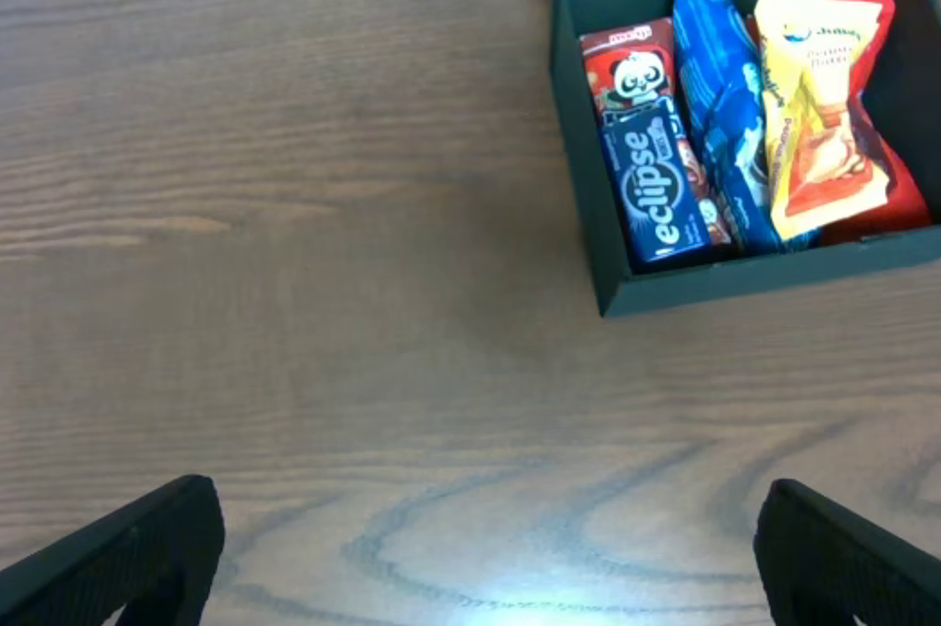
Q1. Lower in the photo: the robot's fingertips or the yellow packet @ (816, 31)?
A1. The robot's fingertips.

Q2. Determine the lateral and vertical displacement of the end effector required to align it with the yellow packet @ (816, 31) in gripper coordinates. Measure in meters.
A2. Right by 0.165 meters and up by 0.068 meters.

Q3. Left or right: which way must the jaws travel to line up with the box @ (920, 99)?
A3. Right.

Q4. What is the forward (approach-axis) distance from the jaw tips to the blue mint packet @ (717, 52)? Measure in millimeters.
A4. 278 millimeters.

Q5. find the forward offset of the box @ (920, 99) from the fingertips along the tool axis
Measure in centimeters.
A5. 27.6 centimeters.

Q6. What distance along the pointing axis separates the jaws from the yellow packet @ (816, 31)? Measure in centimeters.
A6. 24.6 centimeters.

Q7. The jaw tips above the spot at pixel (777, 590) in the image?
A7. Yes.

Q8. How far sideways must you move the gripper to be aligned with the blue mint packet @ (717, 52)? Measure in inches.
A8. Right by 5.1 inches.

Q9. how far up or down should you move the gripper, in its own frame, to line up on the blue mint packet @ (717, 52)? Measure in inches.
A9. Up by 2.2 inches.

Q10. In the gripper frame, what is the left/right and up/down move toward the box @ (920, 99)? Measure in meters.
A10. Right by 0.248 meters and up by 0.032 meters.

